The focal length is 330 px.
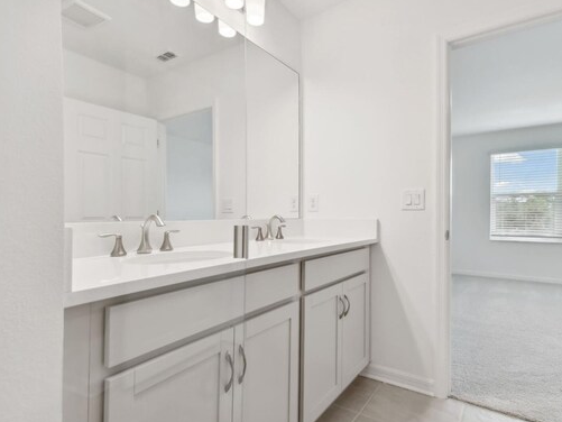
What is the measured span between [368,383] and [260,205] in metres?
1.21

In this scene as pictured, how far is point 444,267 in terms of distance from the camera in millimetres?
1770

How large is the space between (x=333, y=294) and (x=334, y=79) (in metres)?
1.41

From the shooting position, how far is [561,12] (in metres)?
1.52

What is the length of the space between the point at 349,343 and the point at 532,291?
383 centimetres

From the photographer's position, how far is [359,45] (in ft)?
6.85

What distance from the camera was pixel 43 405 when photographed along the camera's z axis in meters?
0.52

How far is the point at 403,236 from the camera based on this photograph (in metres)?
1.91

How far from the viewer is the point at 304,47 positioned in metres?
2.33

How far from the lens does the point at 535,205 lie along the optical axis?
4.87 metres

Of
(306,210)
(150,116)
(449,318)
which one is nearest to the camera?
(150,116)

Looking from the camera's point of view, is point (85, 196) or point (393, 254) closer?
point (85, 196)

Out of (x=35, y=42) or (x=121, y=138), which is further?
(x=121, y=138)

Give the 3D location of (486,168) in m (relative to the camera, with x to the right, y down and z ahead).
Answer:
(3.24, -0.67, 5.21)

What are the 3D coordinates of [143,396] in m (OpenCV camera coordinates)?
(-0.31, 0.42, 0.76)

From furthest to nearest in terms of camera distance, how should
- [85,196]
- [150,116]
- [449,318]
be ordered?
[449,318], [150,116], [85,196]

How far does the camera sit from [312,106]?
2.27 metres

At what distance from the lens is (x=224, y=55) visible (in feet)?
5.26

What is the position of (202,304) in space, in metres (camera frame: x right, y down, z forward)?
(-0.21, 0.25, 0.91)

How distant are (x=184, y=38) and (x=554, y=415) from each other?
2.41 metres

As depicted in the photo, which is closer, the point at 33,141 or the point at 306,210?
the point at 33,141

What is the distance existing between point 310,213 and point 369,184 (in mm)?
451

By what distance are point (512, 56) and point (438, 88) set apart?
5.31 feet
